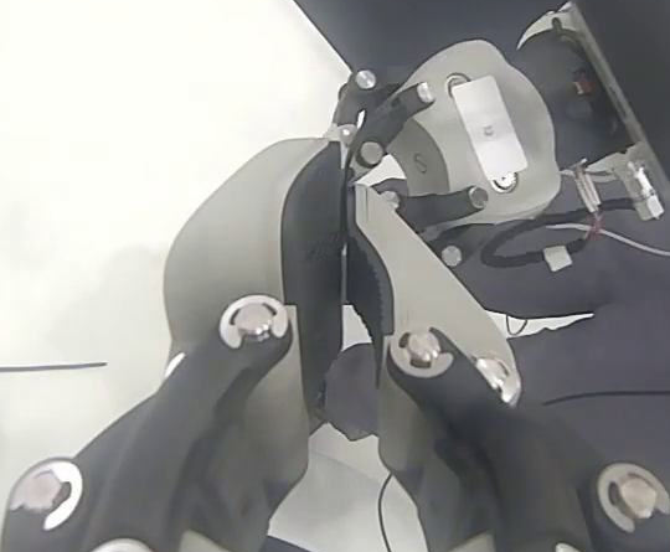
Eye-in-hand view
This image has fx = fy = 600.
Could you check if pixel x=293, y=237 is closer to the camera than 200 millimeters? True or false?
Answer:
True
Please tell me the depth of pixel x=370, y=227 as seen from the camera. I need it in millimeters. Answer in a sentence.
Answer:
Looking through the camera, pixel x=370, y=227 is about 118 millimeters away.
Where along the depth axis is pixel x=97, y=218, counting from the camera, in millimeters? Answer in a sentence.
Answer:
In this image, the depth of pixel x=97, y=218 is roughly 376 millimeters.
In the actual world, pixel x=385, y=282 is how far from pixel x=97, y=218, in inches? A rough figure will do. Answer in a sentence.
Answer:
Pixel x=385, y=282 and pixel x=97, y=218 are 12 inches apart.
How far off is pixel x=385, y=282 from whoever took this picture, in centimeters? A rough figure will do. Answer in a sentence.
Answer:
Along the camera's viewing axis, pixel x=385, y=282 is 11 centimeters out.
